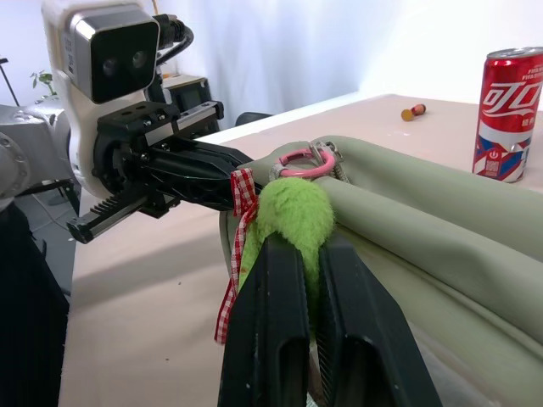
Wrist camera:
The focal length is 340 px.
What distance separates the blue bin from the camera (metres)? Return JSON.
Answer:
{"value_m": null}
